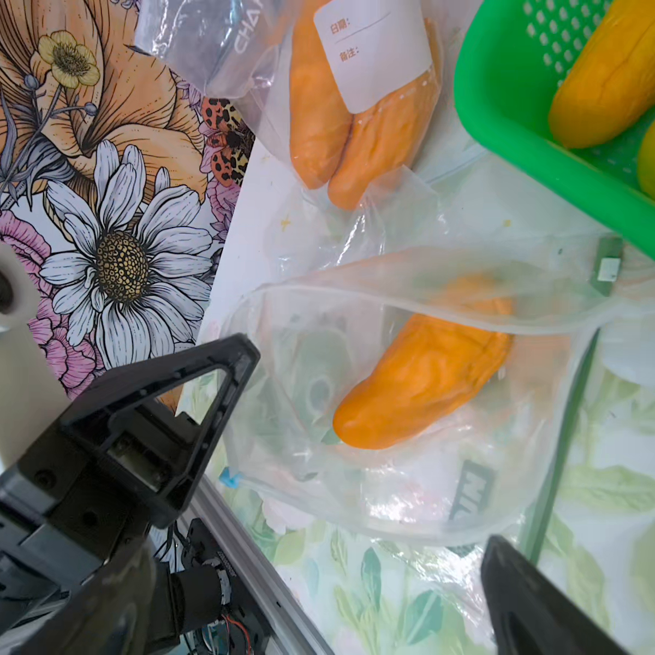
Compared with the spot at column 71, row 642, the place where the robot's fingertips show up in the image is higher.
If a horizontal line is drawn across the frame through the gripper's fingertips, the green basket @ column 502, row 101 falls above it.
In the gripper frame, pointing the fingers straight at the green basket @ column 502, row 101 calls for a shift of 11.4 cm to the right and 11.2 cm up.
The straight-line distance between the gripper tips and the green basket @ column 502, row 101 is 26.1 cm.
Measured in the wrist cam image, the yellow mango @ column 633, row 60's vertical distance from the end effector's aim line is 12.9 cm up.
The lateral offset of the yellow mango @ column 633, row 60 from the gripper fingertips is 17.7 cm to the right.
